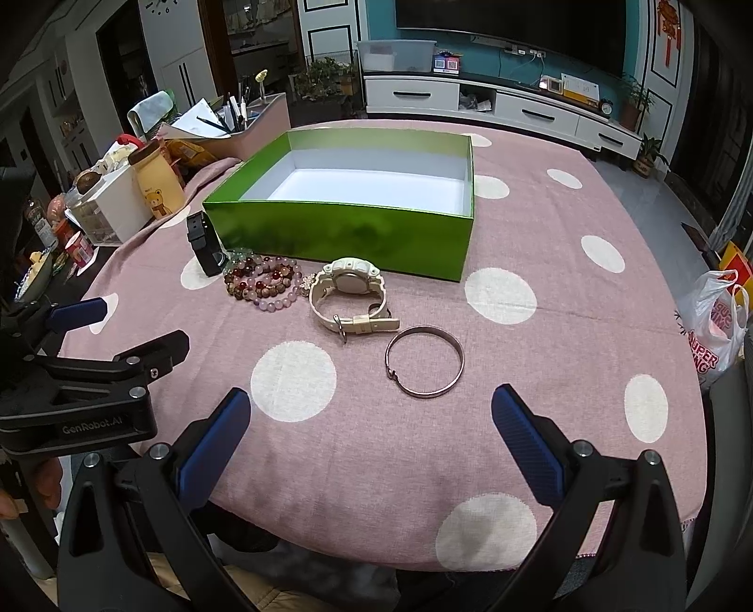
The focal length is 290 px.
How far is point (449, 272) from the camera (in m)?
0.257
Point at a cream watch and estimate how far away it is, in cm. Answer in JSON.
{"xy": [348, 275], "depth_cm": 23.8}
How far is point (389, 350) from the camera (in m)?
0.228
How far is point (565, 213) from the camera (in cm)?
32.9
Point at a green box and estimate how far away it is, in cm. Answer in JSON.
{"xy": [385, 196], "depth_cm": 35.8}
